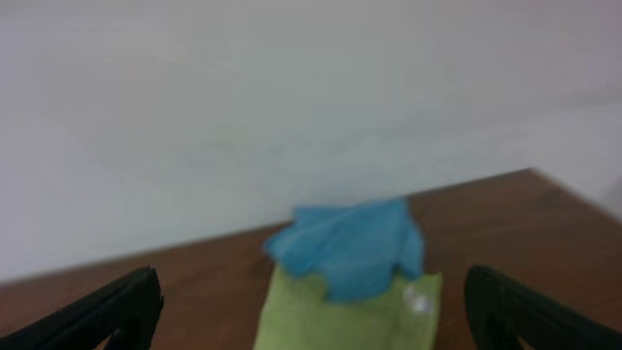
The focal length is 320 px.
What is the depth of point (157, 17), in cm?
37.4
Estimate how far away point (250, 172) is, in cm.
49.7
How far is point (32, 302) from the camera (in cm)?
44.3
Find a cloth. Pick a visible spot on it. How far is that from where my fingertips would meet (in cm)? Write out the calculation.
Where the fingertips would meet: pixel (307, 289), depth ≈ 9.5 cm
Cloth: pixel (348, 244), depth ≈ 41.4 cm
Forward = object depth - fingertip depth = 41.4 - 9.5 = 31.9 cm
Right of the fingertips ≈ 5.3 cm
Down from the fingertips ≈ 5.8 cm
Total distance = √(forward² + right² + down²) = √(31.9² + 5.3² + 5.8²) = 32.9 cm
